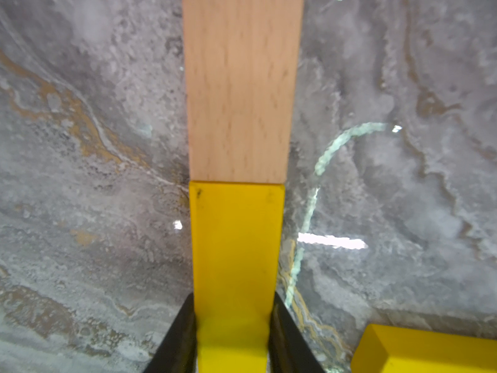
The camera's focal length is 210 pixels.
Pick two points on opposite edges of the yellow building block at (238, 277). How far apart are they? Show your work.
Physical size ≈ 2.9 cm
Edge pixels: (193, 277), (275, 277)
Size in pixels = 275 - 193 = 82 px
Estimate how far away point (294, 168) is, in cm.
7.6
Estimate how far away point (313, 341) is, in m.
0.103
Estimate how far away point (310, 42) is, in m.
0.064
